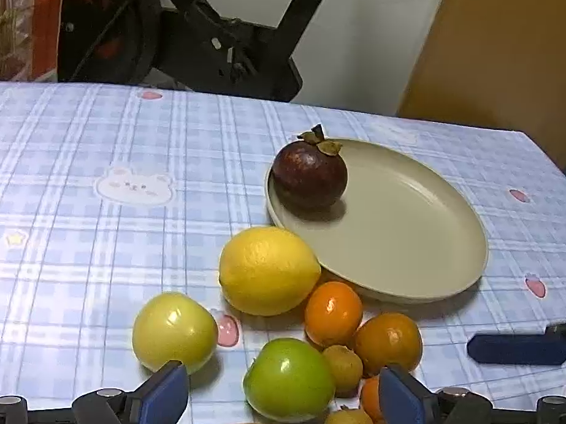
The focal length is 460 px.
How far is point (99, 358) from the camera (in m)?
0.240
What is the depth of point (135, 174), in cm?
35.5
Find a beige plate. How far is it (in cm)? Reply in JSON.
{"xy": [413, 228], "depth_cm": 37.6}
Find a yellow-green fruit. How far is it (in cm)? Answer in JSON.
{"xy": [174, 333], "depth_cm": 22.1}
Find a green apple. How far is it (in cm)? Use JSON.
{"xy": [288, 381], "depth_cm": 21.8}
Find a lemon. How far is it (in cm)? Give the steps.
Pixel: (268, 268)
Opposite edges: (218, 271), (321, 271)
Apparent span = 321 − 218 = 103 px
Real span ≈ 6.2 cm
Distance = focal length × real span ÷ apparent span = 460 × 6.2 ÷ 103 = 27.7 cm
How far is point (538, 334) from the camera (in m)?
0.199
